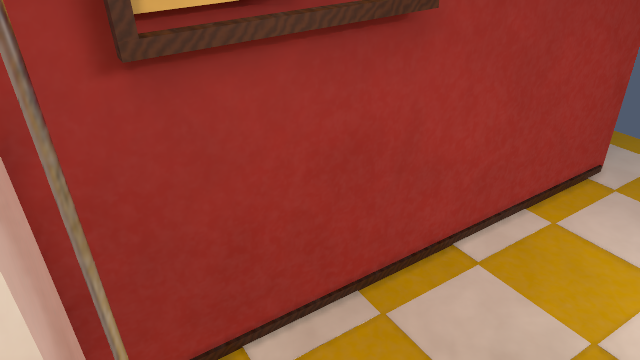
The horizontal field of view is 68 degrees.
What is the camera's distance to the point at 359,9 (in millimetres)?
1451

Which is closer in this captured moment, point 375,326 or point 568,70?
point 375,326

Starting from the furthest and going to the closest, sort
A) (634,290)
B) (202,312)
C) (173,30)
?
(634,290)
(202,312)
(173,30)

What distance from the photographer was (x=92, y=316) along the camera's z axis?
1.533 meters

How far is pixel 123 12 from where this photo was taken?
1106mm

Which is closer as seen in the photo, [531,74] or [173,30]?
[173,30]

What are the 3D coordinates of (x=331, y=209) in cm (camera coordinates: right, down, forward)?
(4.7, 12.0, 191.8)

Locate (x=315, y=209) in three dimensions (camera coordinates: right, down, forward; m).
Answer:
(-0.018, 0.117, 1.870)

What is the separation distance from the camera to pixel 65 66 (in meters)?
1.194

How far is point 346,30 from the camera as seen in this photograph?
160.0 centimetres

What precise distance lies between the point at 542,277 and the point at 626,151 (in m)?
1.660

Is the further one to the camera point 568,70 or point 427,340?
point 568,70

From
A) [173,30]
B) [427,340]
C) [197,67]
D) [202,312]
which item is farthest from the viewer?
[427,340]

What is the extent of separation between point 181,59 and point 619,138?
3.395 m

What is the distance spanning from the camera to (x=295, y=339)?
1966mm

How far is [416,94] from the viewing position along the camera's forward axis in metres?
1.905

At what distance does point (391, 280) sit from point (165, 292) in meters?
1.080

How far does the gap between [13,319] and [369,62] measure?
4.382 ft

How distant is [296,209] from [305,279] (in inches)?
14.44

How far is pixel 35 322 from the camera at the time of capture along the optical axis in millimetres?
856

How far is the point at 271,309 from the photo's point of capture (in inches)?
77.69

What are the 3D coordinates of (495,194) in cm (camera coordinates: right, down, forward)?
(94.6, 7.8, 254.0)

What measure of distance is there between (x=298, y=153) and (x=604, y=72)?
196.0cm
